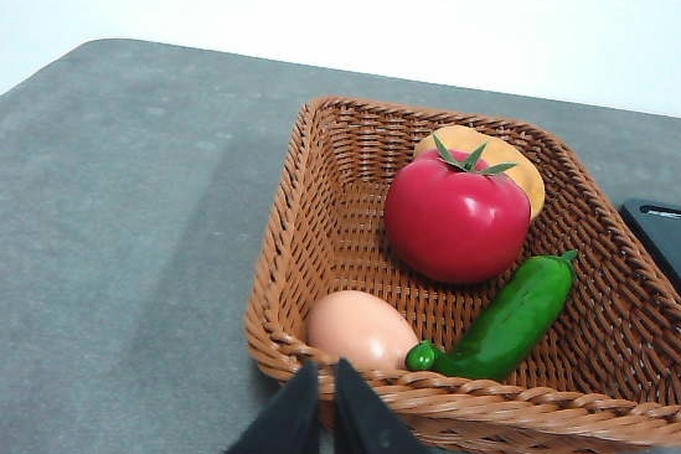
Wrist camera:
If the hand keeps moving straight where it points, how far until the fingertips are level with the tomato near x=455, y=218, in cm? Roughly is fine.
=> 18cm
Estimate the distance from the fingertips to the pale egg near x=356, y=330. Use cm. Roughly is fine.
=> 12cm
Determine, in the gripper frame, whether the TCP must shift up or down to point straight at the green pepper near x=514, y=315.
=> Down
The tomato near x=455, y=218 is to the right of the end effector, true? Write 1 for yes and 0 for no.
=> 1
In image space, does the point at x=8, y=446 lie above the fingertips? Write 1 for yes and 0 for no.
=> 0
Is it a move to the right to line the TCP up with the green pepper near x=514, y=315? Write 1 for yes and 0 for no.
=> 1
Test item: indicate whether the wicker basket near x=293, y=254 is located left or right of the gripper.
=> Left
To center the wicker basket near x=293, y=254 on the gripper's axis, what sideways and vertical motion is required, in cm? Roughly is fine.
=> Left: 2cm, down: 3cm
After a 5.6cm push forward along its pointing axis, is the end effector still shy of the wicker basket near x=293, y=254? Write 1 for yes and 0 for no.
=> 1
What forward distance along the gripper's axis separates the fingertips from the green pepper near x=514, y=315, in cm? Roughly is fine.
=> 14cm
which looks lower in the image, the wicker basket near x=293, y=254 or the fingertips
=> The fingertips
